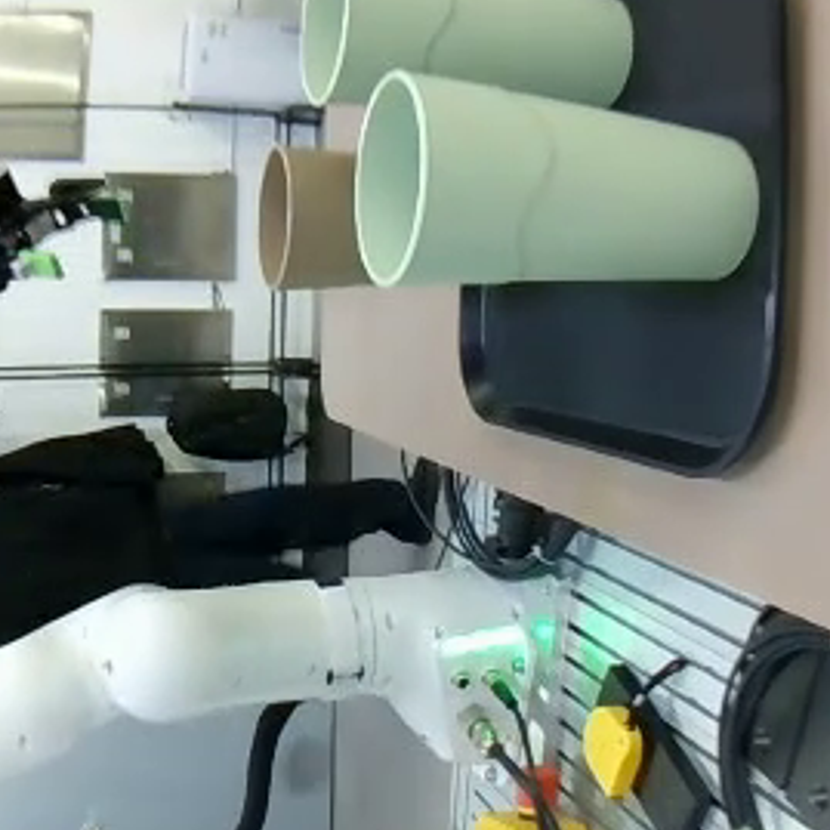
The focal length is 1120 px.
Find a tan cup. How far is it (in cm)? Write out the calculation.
Pixel: (310, 186)
Edge pixels: (314, 152), (314, 288)
Size in the image = 288 - 152 = 136 px
Real size ≈ 7.7 cm
Depth = focal length × real size / size in the image = 1120 × 7.7 / 136 = 63.4 cm
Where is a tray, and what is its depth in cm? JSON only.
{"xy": [646, 371], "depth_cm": 55.1}
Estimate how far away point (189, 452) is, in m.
4.147
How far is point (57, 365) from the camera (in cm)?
412.4
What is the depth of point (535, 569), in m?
0.969
